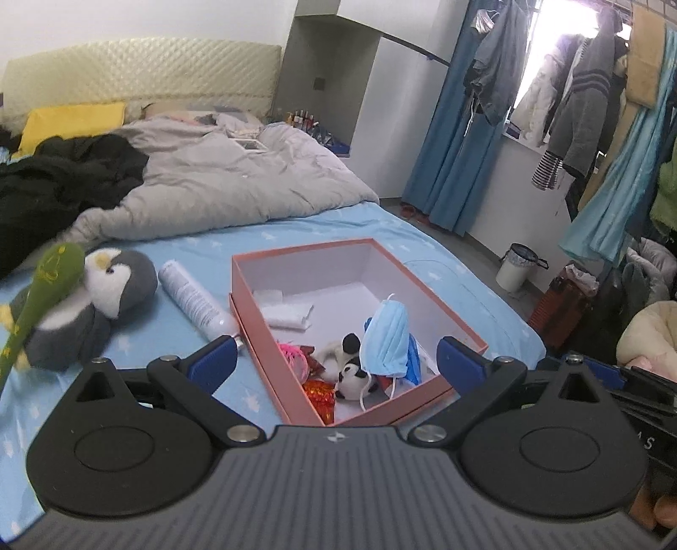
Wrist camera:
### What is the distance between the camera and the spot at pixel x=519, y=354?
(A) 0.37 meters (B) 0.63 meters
B

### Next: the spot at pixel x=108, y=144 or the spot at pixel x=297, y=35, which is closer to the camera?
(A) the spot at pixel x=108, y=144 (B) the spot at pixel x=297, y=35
A

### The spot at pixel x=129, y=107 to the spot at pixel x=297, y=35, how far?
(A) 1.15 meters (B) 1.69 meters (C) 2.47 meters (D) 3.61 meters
A

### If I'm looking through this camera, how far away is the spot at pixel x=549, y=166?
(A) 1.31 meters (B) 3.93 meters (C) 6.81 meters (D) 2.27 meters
A

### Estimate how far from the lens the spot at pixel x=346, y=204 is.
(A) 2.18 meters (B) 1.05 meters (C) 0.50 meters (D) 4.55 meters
B

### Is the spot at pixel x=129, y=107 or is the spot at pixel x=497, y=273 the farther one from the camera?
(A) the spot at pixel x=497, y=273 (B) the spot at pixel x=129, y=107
A

